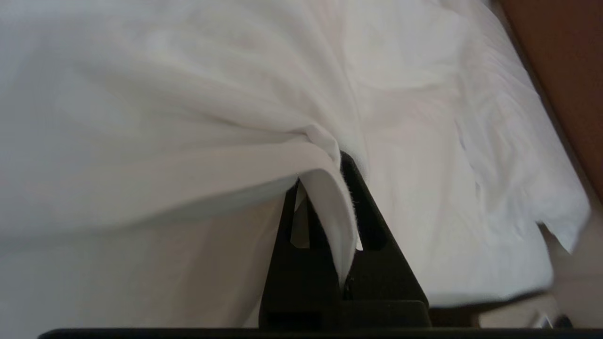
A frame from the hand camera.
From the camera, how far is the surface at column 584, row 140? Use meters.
0.877
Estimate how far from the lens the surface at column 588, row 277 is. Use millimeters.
895
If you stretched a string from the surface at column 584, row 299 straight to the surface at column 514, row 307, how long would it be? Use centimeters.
34.1
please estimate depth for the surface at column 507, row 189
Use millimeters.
660
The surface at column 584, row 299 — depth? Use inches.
35.3
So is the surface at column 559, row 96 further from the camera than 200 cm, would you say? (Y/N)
N
